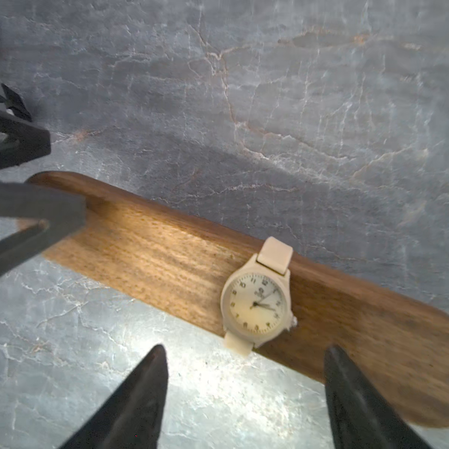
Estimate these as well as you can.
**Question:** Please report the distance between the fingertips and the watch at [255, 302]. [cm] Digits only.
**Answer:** 2.5

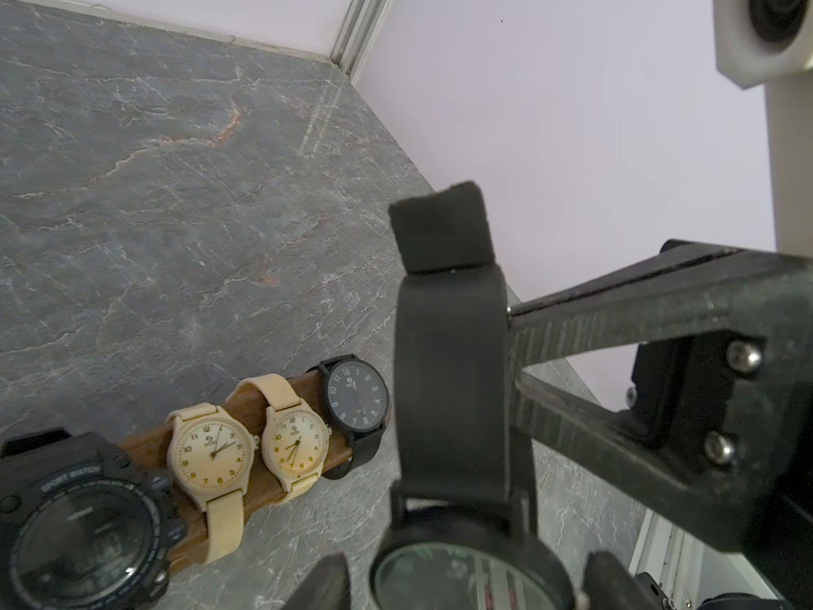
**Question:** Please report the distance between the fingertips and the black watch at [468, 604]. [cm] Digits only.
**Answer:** 1.5

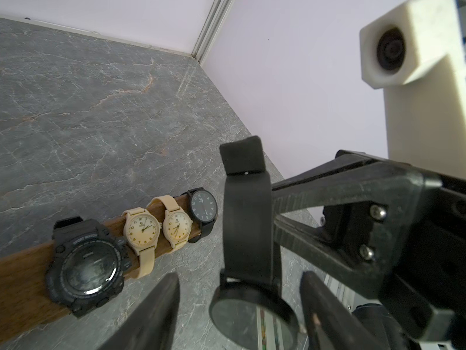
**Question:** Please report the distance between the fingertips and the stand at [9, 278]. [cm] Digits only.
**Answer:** 15.8

